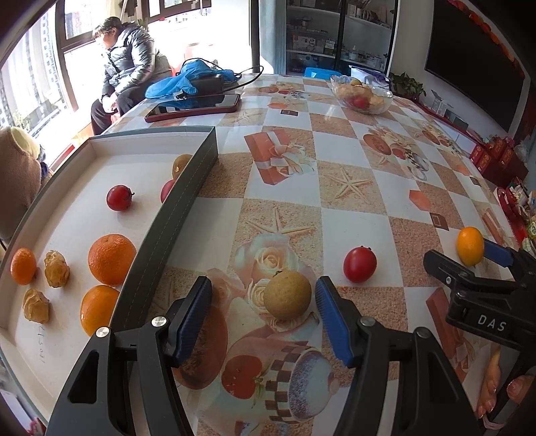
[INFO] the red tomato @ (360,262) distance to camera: 4.5 inches
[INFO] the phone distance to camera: 11.0 inches
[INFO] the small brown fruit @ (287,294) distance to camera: 4.0 inches
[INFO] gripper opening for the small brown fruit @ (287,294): 1.0 inches
